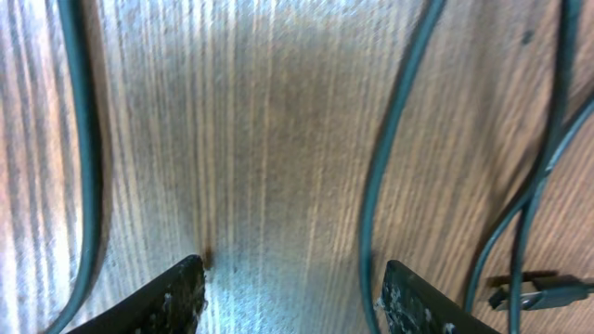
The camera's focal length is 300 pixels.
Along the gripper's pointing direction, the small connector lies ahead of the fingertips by 1 centimeter.
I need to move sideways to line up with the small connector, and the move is 10 centimeters to the right.
